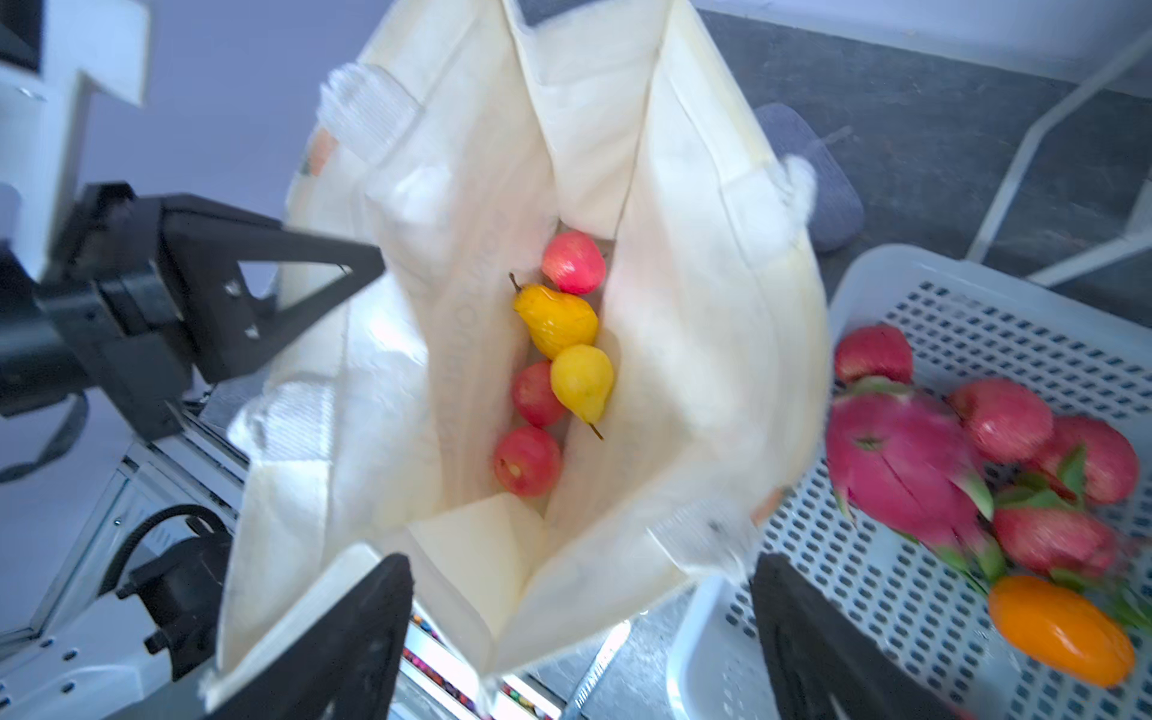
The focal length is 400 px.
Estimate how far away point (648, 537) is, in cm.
17.0
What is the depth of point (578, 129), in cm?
24.7
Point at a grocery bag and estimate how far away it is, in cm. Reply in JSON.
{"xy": [498, 131], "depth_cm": 26.4}
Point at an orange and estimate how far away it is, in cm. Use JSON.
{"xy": [1053, 626], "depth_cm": 24.9}
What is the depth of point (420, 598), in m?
0.154
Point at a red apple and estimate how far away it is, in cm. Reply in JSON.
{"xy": [525, 458], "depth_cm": 35.9}
